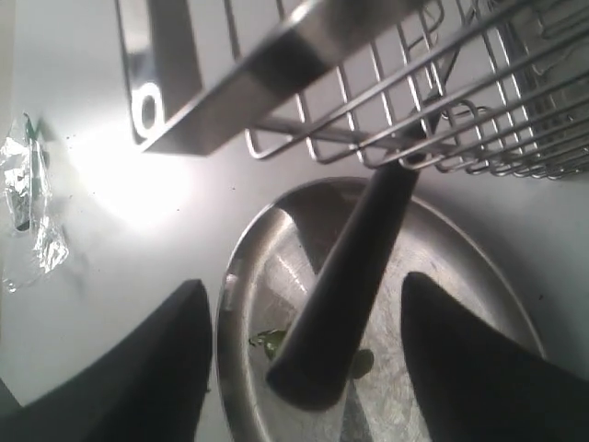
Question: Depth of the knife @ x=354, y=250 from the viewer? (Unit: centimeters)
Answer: 12.2 centimeters, roughly.

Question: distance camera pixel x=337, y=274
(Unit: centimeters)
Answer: Close to 11.6 centimeters.

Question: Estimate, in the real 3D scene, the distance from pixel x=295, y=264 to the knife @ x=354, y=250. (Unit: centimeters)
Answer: My estimate is 22.4 centimeters.

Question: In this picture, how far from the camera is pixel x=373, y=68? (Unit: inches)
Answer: Approximately 12.1 inches.

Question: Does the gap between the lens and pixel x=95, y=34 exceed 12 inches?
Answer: yes

